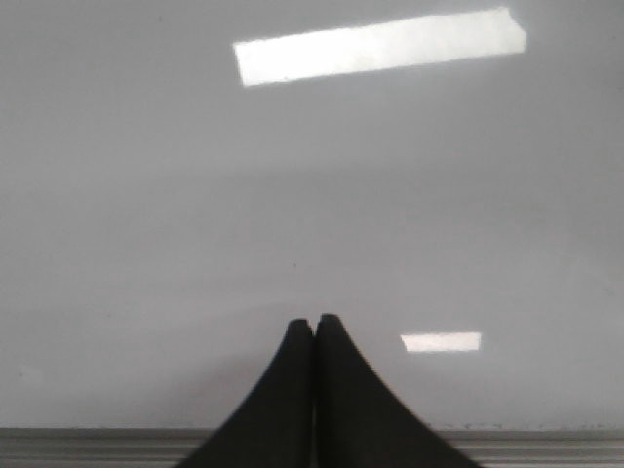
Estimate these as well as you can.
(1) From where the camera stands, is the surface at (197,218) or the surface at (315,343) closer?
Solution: The surface at (315,343).
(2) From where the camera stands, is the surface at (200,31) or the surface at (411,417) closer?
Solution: The surface at (411,417).
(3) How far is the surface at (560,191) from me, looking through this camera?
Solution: 157 millimeters.
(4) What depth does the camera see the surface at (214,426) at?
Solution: 155 millimeters.
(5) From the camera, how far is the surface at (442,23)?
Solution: 164 millimeters.
